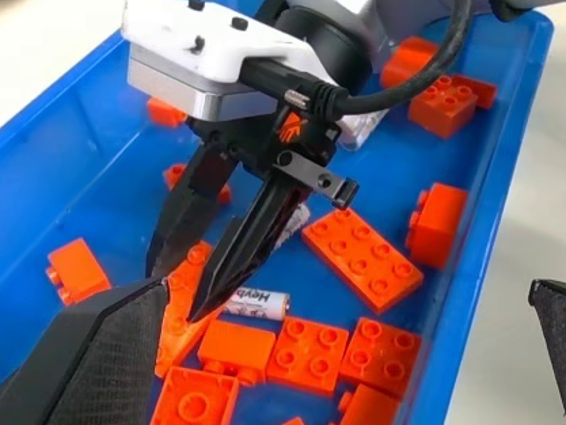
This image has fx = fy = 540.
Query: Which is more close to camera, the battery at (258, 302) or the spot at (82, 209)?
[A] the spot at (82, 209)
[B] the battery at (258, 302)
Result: [B] the battery at (258, 302)
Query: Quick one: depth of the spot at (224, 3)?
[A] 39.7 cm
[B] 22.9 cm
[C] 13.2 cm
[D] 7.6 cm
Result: [A] 39.7 cm
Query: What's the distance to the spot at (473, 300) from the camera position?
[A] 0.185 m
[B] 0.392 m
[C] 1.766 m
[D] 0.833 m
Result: [A] 0.185 m
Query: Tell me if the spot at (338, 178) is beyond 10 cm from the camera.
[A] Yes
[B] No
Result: [A] Yes
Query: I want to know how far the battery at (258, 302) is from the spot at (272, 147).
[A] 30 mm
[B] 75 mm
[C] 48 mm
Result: [B] 75 mm
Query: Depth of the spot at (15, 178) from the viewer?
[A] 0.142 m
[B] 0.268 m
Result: [B] 0.268 m
